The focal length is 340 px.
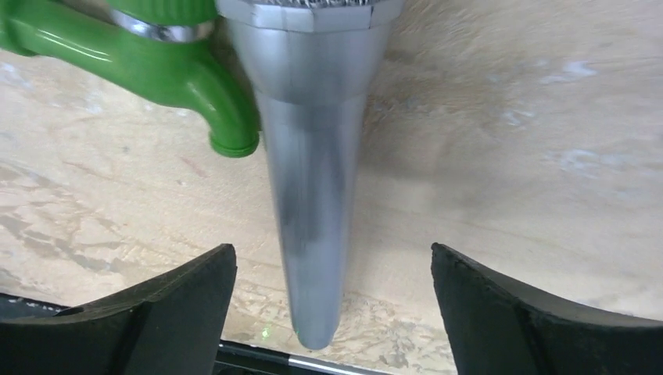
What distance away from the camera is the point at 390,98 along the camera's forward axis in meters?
0.130

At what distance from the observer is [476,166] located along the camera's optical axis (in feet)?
0.469

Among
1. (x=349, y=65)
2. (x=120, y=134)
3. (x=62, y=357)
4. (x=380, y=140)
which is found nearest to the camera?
(x=62, y=357)

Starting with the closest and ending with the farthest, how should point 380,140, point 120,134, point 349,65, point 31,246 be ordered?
point 349,65 < point 380,140 < point 120,134 < point 31,246

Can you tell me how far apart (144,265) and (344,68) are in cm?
22.4

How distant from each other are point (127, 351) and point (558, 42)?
5.77 inches

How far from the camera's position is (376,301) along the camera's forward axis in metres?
0.219

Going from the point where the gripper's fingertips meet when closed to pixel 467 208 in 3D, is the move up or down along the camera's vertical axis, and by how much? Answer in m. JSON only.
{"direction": "up", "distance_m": 0.019}

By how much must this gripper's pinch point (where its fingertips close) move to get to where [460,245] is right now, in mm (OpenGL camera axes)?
(65, -1, -25)

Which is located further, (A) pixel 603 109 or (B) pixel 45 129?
(B) pixel 45 129

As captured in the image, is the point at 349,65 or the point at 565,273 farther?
the point at 565,273

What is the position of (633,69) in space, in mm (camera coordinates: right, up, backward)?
(97, 40, -110)

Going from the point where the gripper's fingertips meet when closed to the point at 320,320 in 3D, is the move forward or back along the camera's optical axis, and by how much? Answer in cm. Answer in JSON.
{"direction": "forward", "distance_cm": 3.6}

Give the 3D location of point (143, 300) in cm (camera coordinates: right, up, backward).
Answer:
(-4.7, -2.6, -8.1)

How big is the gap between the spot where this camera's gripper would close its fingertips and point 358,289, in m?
0.075

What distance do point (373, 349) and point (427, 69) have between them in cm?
21.5

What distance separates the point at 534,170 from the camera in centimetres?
13.9

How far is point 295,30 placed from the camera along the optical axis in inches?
2.97

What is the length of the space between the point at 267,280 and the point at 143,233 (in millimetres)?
84

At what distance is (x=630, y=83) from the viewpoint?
0.369 ft

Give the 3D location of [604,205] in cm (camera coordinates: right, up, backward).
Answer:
(11.5, -0.6, -14.4)

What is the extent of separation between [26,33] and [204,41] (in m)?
0.063

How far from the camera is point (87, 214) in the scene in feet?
0.698

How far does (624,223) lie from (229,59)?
179 mm

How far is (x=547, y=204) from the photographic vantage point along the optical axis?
0.149 metres

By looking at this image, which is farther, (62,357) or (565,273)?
(565,273)

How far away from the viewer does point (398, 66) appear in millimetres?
122
